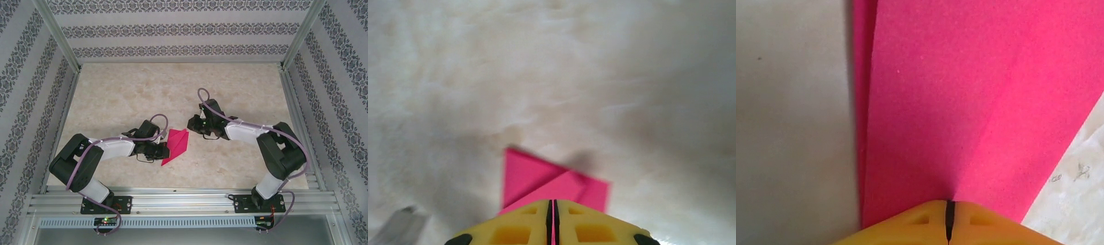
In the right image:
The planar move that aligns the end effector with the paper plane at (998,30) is 11 mm to the right and 47 mm up.
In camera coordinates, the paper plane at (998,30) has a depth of 84 mm.
